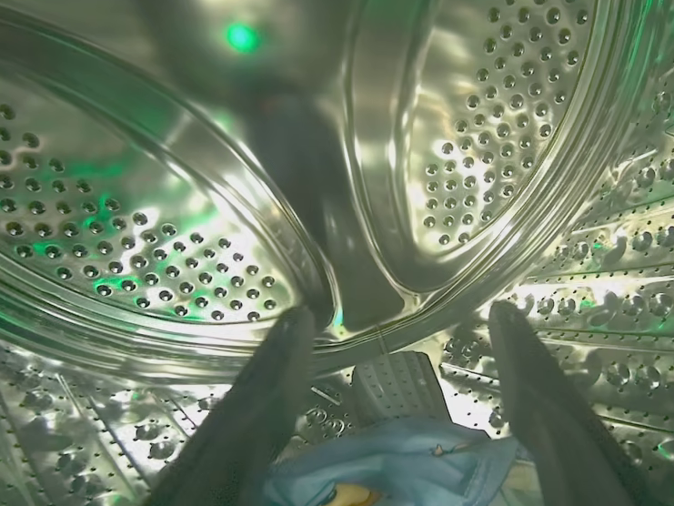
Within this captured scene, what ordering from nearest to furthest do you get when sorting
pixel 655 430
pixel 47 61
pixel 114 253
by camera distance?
pixel 655 430, pixel 47 61, pixel 114 253

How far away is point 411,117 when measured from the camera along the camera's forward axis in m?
0.310

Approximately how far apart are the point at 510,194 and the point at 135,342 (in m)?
0.317

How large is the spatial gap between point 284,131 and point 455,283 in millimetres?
190

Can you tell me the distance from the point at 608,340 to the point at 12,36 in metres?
0.393

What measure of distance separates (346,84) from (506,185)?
0.501 feet

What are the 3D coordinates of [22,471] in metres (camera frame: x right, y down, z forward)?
(-0.168, 0.118, 0.265)

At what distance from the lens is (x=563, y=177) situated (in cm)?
32.8

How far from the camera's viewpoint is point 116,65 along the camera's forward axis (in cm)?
27.7

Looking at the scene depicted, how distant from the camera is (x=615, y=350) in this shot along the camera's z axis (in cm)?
25.6

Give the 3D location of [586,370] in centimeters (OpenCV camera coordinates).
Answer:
(15.6, 7.5, 26.4)

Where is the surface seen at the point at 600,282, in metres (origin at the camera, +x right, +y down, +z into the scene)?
(0.181, 0.021, 0.286)

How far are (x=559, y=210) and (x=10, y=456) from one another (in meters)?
0.386

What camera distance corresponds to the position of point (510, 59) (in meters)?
0.294

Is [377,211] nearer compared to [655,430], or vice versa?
[655,430]

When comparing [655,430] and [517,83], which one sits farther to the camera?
[517,83]

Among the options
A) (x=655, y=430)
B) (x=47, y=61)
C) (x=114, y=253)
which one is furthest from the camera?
(x=114, y=253)

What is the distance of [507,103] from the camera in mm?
310

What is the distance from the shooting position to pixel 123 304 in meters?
0.375

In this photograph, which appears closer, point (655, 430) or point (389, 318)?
point (655, 430)

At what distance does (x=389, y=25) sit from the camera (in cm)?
26.6

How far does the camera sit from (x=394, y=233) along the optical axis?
0.360 meters

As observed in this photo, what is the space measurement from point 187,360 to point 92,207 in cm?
13.5
